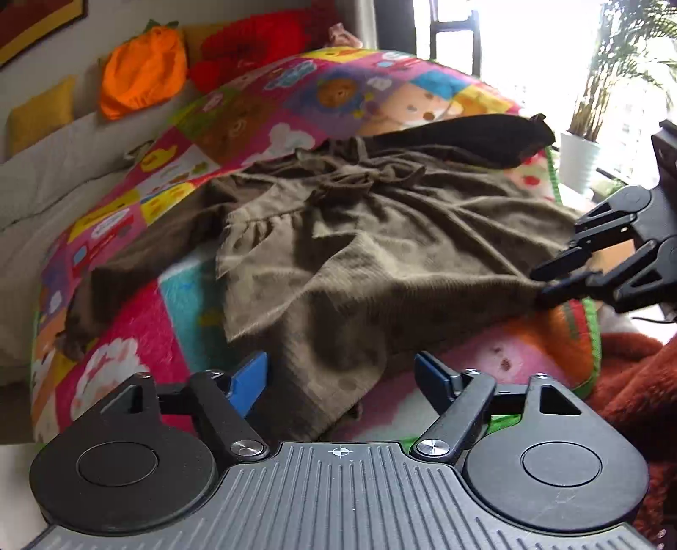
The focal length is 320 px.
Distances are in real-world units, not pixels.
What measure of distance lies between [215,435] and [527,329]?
20.9cm

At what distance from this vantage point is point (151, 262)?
0.28m

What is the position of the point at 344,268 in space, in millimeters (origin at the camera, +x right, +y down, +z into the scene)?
(3, -8, 207)

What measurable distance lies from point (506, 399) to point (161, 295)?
28.0cm

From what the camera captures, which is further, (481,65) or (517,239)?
(481,65)

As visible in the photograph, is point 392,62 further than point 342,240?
Yes

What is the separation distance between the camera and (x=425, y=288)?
18.6 cm

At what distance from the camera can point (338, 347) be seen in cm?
17.7

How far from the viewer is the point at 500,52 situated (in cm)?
190.9

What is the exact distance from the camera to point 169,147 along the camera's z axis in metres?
0.75

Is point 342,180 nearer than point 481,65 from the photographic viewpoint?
Yes

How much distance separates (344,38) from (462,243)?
2.967 ft

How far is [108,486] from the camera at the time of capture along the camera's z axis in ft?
0.12

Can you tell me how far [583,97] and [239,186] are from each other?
195.9 cm

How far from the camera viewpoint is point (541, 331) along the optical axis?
0.629ft

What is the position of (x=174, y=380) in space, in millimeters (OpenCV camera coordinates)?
(-116, 70, 194)

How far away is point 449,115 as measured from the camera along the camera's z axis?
492 millimetres

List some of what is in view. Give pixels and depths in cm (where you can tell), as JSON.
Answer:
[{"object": "potted plant", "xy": [579, 156], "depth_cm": 132.7}, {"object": "tan dotted corduroy dress", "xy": [381, 237]}, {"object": "colourful play mat", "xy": [296, 97], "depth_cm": 60.3}]
